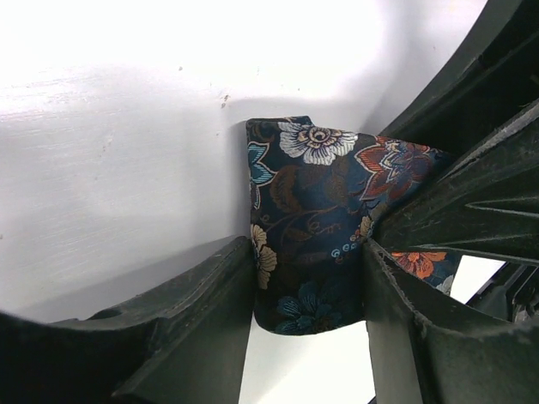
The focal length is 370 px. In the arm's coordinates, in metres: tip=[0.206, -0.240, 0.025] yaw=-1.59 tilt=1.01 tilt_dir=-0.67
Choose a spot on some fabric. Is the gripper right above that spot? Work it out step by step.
Fabric: pixel (332, 176)
Going straight down, the gripper lands at: (306, 243)
Error right in the picture ≈ -0.006 m (measured in the arm's xy plane; from this camera angle, the point appears right of the landing spot)
Error up in the picture ≈ 0.028 m
Picture right, in the arm's axes = (cos(yaw), sin(yaw)) = (cos(-1.59), sin(-1.59)) = (-0.019, -1.000)
Picture up, in the arm's axes = (-sin(yaw), cos(yaw)) = (1.000, -0.019)
Move = error right × picture right + error up × picture up = -0.006 × (-0.019, -1.000) + 0.028 × (1.000, -0.019) = (0.028, 0.005) m
New position = tip + move = (0.206, -0.240) + (0.028, 0.005) = (0.234, -0.235) m
Length of the move = √(0.028² + 0.005²) = 0.028 m
Lined up (within 0.02 m)? 0.028 ≥ 0.02, so no
